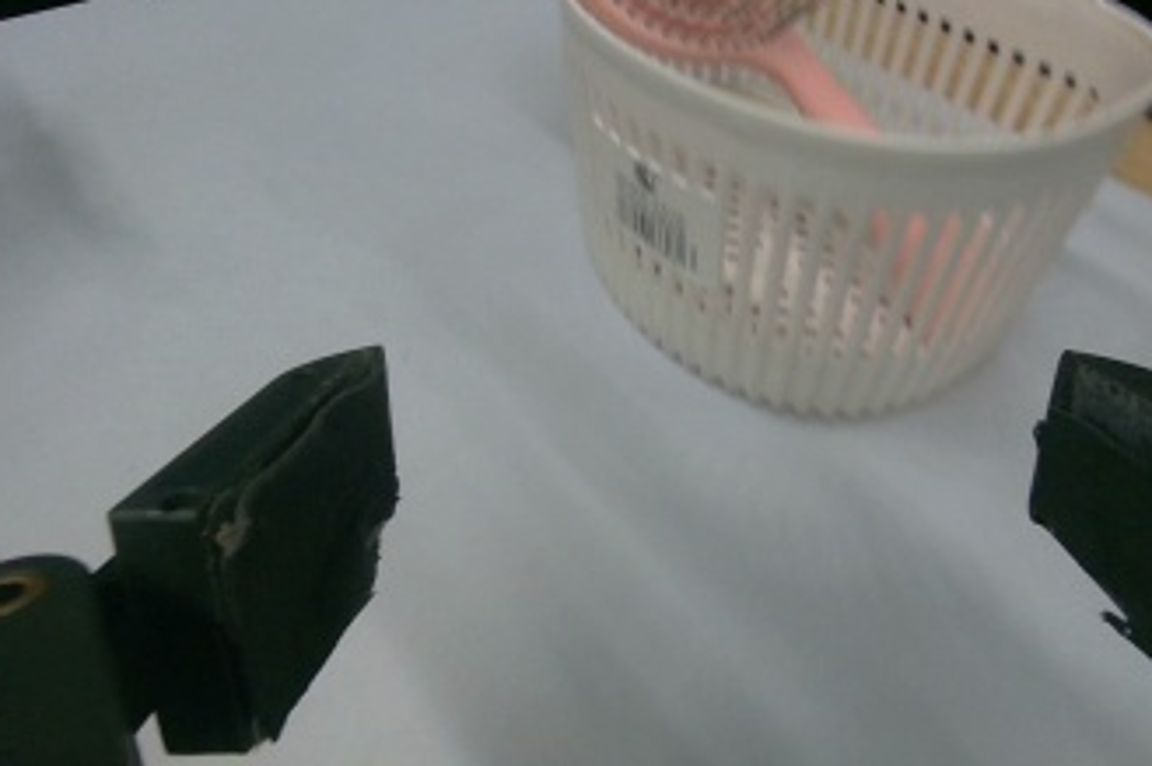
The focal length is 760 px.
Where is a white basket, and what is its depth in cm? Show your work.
Position in the image: (824, 257)
Edges: (581, 193), (1118, 146)
Apparent size = √((1118 - 581)² + (193 - 146)²) = 539 px
True size ≈ 13.7 cm
Depth = focal length · true size / apparent size = 760 · 13.7 / 539 = 19.3 cm
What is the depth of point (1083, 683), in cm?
18.0
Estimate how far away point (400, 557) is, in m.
0.198
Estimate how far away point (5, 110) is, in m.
0.332
